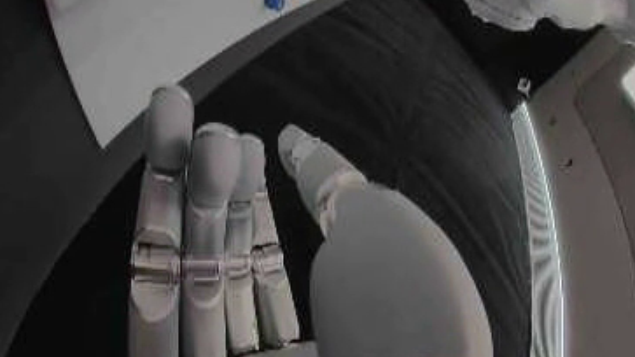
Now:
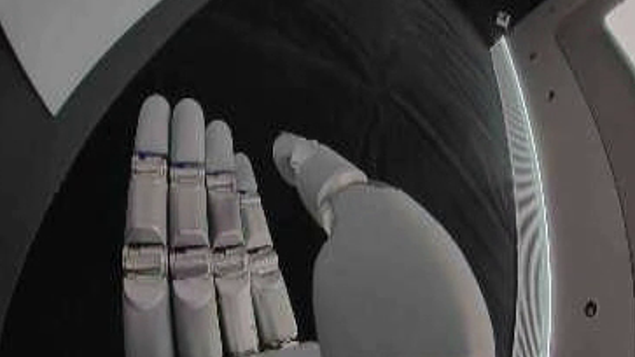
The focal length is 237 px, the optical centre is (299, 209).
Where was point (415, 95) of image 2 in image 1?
[435, 161]
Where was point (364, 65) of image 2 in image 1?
[387, 130]
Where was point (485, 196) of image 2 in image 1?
[501, 265]
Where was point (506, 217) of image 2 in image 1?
[522, 286]
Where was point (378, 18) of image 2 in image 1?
[403, 84]
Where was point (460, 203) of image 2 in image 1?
[475, 271]
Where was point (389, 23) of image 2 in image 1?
[413, 89]
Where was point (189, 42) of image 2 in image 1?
[224, 91]
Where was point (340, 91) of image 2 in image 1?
[362, 154]
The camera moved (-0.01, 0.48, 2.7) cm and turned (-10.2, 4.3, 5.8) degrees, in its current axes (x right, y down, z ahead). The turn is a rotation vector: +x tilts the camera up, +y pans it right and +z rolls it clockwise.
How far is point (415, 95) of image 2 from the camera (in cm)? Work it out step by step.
In image 1: (435, 161)
Lens distortion: too large to triangulate
Estimated depth ≈ 110.9 cm
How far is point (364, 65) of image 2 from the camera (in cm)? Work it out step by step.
In image 1: (387, 130)
Lens distortion: too large to triangulate
Estimated depth ≈ 96.6 cm
